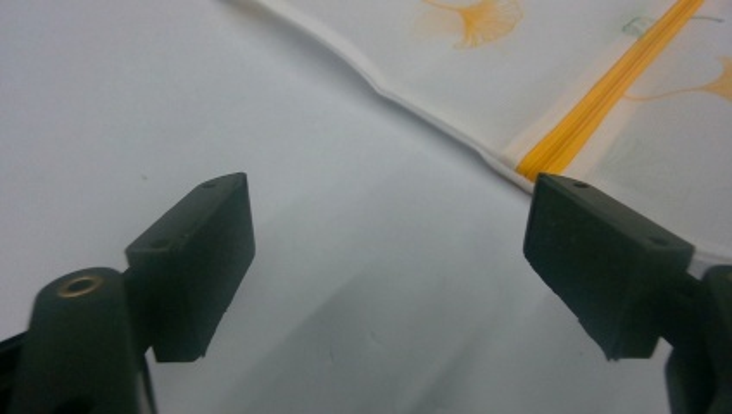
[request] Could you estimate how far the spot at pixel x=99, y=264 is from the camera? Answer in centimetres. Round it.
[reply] about 13 cm
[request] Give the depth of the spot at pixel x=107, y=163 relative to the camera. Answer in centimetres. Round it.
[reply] about 16 cm
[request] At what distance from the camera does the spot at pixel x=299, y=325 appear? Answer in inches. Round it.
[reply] about 5 in
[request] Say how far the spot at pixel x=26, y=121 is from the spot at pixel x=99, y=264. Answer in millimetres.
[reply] about 108 mm
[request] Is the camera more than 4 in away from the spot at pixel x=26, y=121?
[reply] yes
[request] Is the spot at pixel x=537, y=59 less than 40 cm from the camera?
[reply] yes
